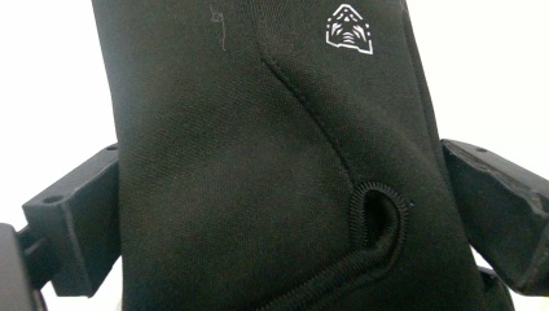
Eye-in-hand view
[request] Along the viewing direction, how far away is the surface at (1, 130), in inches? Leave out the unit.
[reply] 6.0
